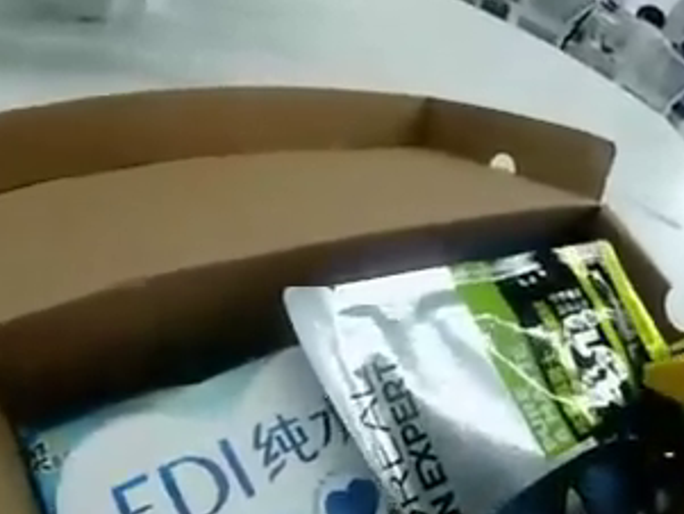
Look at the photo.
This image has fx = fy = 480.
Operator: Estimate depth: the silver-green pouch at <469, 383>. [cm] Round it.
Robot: About 14 cm.
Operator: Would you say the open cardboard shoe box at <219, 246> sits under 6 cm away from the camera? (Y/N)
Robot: N.
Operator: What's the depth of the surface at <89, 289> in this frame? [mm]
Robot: About 108 mm.
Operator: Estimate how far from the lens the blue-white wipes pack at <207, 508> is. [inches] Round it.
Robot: About 4 in.
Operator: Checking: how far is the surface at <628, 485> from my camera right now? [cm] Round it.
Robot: About 13 cm.
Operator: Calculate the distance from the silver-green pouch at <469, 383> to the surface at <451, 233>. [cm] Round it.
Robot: About 6 cm.
